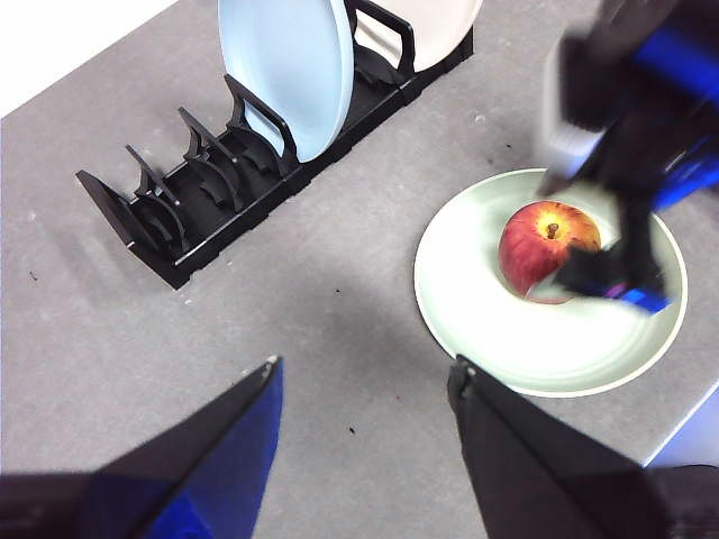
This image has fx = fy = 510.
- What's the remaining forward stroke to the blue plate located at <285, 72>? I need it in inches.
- Roughly 16.8 inches.
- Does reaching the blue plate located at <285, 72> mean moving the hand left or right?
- Left.
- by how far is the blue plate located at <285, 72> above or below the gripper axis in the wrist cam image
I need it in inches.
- Up by 3.1 inches.
